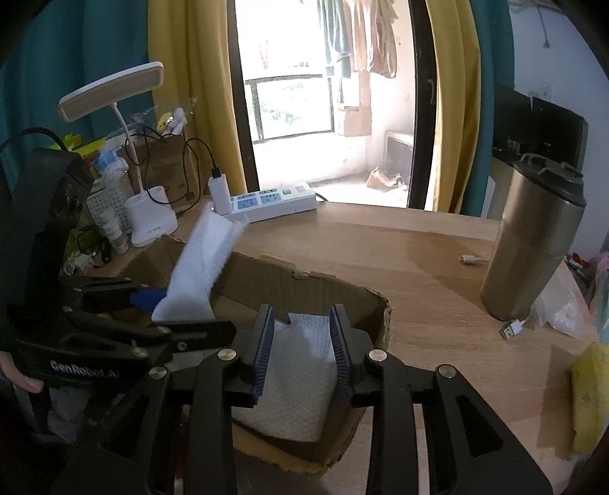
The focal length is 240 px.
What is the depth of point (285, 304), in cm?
20.9
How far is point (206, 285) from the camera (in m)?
0.157
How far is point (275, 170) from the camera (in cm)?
222.4
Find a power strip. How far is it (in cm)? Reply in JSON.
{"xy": [269, 203], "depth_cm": 38.8}
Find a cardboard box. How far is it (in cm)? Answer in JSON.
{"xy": [248, 282], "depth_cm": 21.9}
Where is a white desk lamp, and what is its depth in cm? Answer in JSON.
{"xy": [151, 219], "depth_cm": 39.2}
